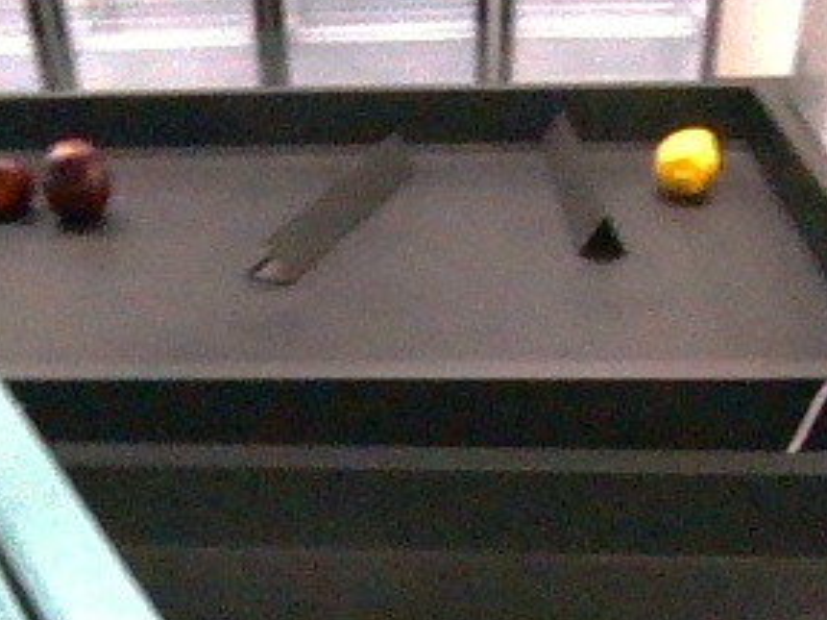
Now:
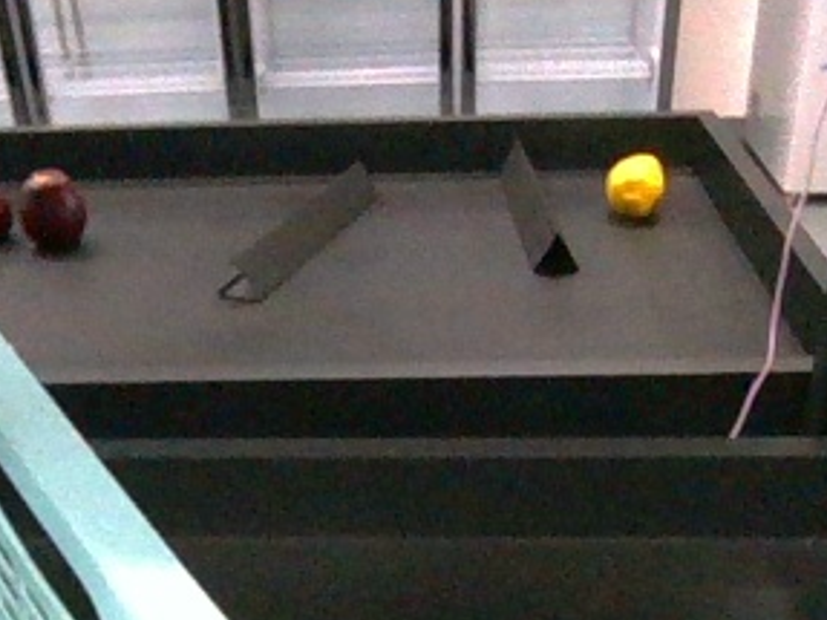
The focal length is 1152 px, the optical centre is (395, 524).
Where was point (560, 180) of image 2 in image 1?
[606, 153]
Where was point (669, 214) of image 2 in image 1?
[722, 192]
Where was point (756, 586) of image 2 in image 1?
[818, 612]
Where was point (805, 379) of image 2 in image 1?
out of view
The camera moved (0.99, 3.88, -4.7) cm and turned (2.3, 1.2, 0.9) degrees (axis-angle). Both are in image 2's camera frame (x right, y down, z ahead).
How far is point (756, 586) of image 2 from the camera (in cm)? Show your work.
Match in image 1: (818, 612)
Lens distortion: small
Corrected for the turn = (818, 612) rotated by (-2.3, -1.2, -0.9) degrees = (794, 651)
Shift in y = 651 - 586 = 65 px
Pixels from centre = 651 - 524 = 127 px
Depth = (focal length × move down - pixels from centre × move ahead) / shift = (1152 × 3.88 - 127 × (-4.7)) / 65 = (4469.76 - (-596.9)) / 65 = 5066.66 / 65 = 77.9 cm
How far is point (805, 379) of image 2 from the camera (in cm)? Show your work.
Match in image 1: out of view, so can't triangulate
Depth by eye ≈ 85.0 cm
